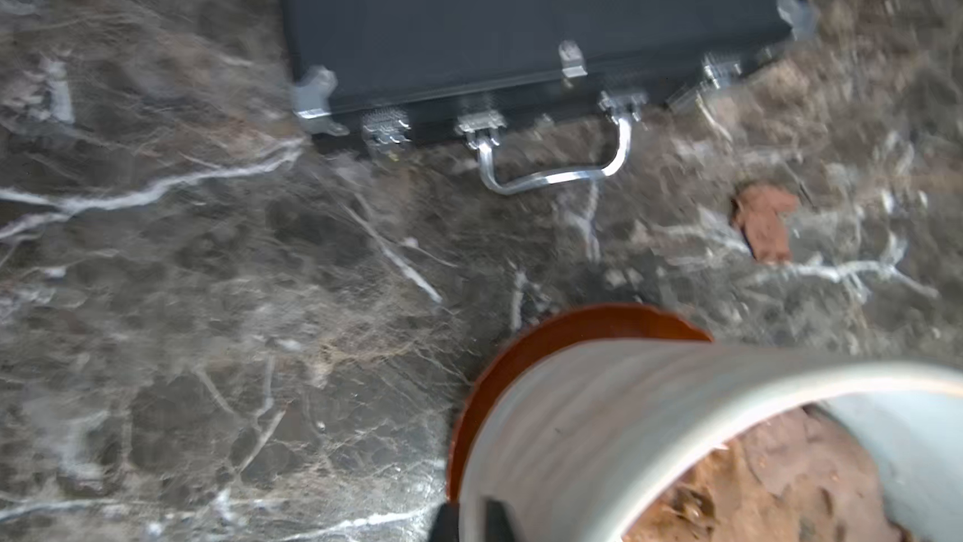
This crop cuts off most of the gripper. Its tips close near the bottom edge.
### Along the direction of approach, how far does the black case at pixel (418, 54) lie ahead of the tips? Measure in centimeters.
approximately 16.9 cm

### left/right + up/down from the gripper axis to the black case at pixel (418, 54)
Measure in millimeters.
27 mm left, 108 mm up

